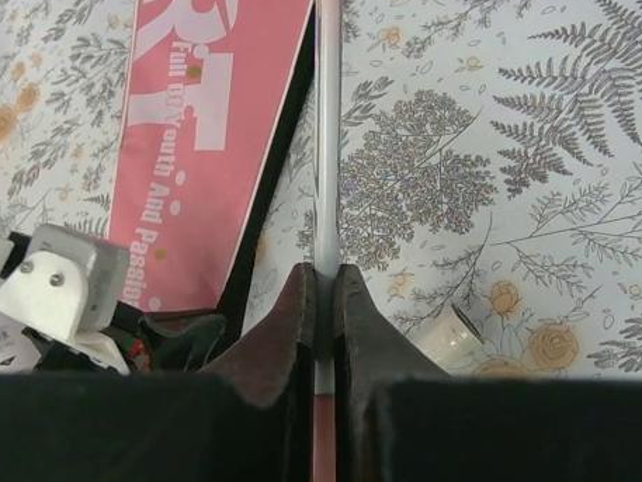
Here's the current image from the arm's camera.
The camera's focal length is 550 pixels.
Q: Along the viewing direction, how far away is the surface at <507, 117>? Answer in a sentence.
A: The surface at <507, 117> lies at roughly 35.7 centimeters from the camera.
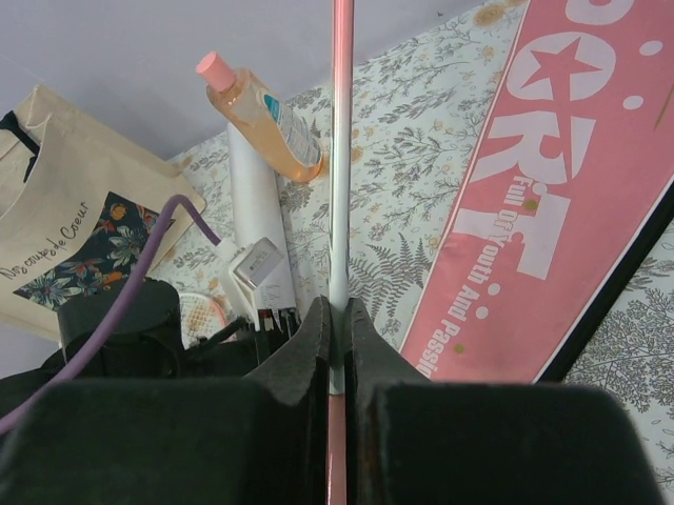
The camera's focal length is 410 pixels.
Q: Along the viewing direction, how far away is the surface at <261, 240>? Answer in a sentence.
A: The surface at <261, 240> lies at roughly 33.9 centimeters from the camera.
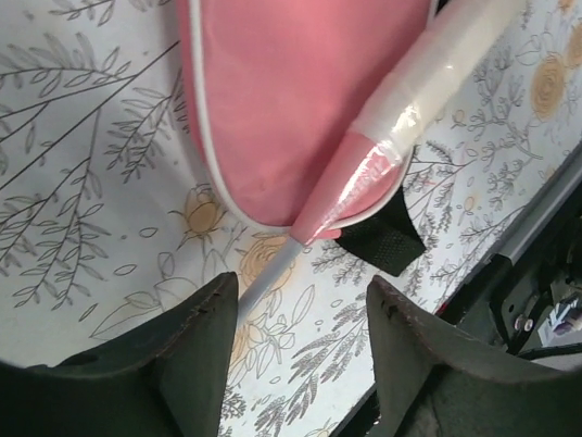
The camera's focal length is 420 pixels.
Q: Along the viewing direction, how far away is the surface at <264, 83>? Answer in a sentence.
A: The surface at <264, 83> lies at roughly 14.6 centimeters from the camera.
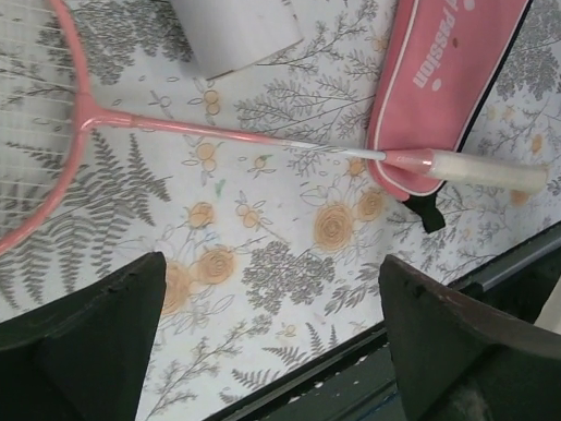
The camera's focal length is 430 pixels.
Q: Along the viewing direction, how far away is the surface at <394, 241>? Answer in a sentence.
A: The surface at <394, 241> lies at roughly 39.3 centimeters from the camera.
